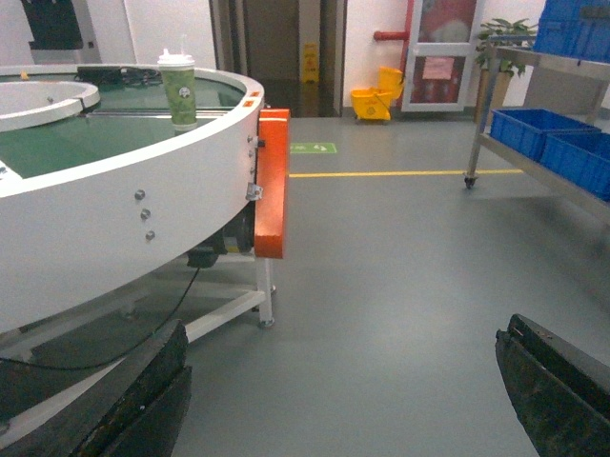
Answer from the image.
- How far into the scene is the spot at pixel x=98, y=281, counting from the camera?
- About 717 mm.
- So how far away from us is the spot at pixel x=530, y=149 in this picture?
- About 2047 mm.
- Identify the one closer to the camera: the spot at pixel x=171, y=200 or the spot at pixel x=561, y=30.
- The spot at pixel x=171, y=200.
